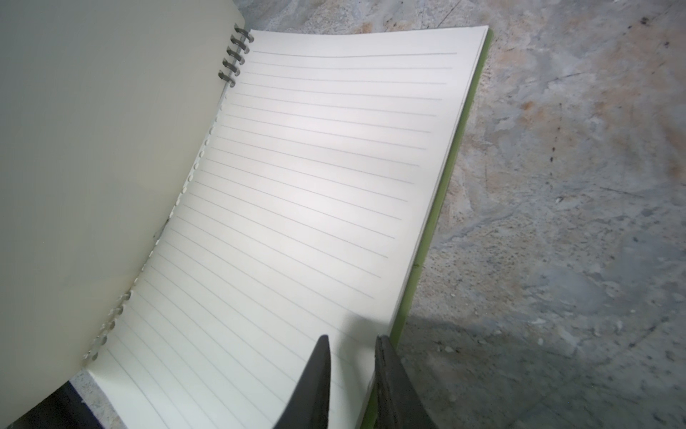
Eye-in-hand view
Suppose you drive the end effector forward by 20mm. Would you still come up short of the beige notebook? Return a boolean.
True
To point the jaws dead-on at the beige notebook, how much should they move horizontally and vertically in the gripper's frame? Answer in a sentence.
The lateral and vertical move bringing the gripper in line with the beige notebook is 39mm to the left and 8mm up.
